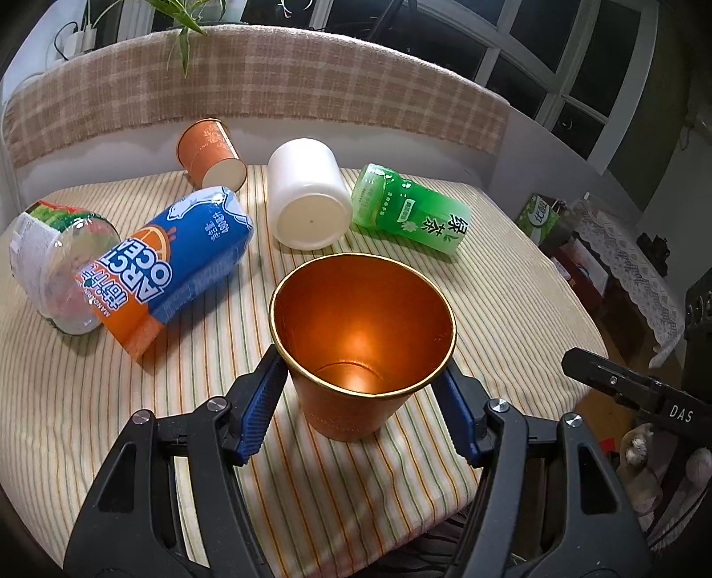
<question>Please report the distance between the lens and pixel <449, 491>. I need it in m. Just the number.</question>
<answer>0.126</answer>
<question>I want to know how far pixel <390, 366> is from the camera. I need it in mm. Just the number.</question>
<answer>139</answer>
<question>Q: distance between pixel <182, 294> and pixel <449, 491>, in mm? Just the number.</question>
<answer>203</answer>
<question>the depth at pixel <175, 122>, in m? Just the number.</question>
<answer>0.259</answer>
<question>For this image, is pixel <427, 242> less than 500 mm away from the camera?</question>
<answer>yes</answer>
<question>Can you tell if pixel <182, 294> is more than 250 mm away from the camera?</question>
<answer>no</answer>
